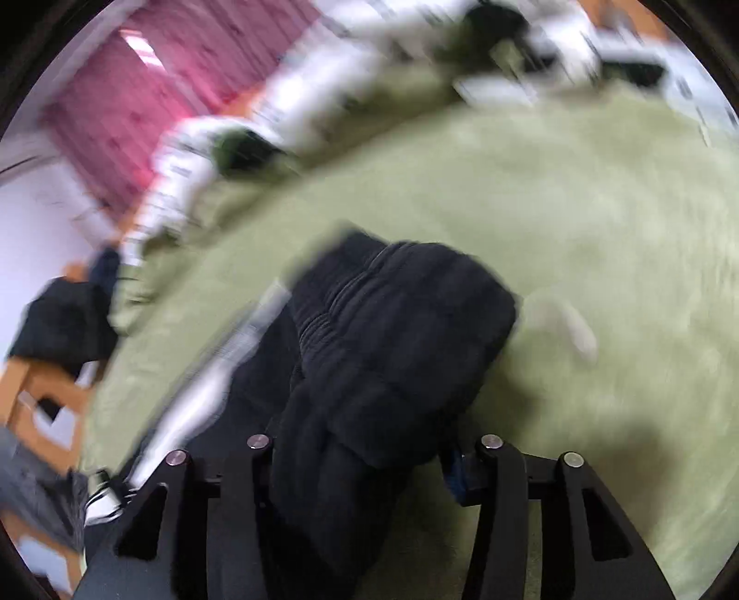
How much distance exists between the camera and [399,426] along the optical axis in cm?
8.2

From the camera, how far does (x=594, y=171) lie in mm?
184

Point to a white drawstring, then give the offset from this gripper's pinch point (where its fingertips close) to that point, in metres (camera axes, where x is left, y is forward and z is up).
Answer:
(568, 323), offset (-0.107, 0.003, 0.032)

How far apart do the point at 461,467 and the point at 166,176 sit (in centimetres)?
80.0

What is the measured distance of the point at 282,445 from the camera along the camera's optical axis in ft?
0.262

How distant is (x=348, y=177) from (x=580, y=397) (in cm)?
45.0

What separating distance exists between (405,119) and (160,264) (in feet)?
2.218

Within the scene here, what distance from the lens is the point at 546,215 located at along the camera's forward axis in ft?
0.609

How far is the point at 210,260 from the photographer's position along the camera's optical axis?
56.5 centimetres

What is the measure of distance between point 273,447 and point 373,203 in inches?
12.13

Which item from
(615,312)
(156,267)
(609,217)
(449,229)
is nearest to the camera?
(615,312)

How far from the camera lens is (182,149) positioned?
509mm

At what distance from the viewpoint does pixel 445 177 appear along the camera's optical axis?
292mm

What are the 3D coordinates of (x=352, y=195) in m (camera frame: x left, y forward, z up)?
(0.031, 0.378, 0.170)

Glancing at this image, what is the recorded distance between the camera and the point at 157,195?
0.524 metres

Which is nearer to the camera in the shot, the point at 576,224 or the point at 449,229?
the point at 576,224

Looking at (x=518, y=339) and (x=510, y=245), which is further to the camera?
(x=510, y=245)

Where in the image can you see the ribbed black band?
[407, 323]

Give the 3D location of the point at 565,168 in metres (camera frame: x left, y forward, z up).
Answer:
(-0.187, 0.206, 0.144)
